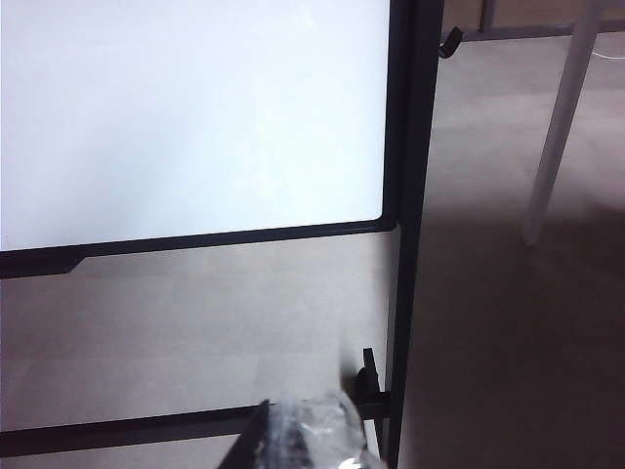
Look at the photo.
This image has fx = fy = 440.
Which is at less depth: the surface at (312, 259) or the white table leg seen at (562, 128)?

the white table leg seen at (562, 128)

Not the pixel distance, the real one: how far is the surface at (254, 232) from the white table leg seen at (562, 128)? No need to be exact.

1044 mm

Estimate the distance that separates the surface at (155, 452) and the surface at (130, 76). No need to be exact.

933 mm

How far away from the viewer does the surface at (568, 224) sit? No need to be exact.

1480 mm

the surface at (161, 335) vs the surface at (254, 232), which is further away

the surface at (161, 335)

